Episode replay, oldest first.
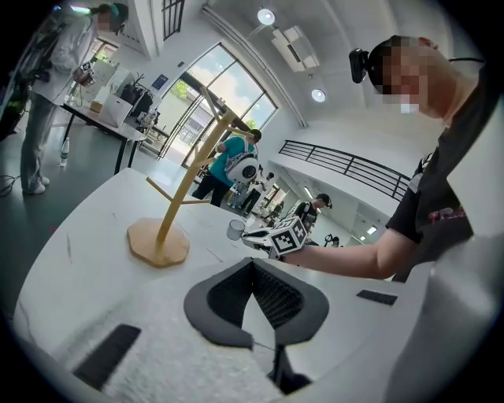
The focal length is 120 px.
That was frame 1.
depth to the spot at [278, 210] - 5.1 m.
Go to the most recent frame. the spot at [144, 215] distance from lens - 0.3 m.
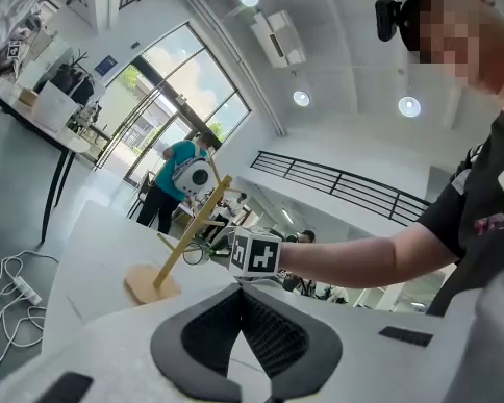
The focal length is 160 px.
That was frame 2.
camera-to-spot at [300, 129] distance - 5.3 m.
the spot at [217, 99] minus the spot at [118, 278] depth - 3.9 m.
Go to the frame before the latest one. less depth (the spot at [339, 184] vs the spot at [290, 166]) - The spot at [339, 184].
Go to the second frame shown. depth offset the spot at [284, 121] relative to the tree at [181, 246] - 5.2 m.
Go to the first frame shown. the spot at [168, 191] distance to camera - 0.5 m.
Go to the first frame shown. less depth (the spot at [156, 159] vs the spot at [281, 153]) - The spot at [156, 159].
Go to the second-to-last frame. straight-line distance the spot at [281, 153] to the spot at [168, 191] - 5.2 m.
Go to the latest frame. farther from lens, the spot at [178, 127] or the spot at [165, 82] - The spot at [178, 127].
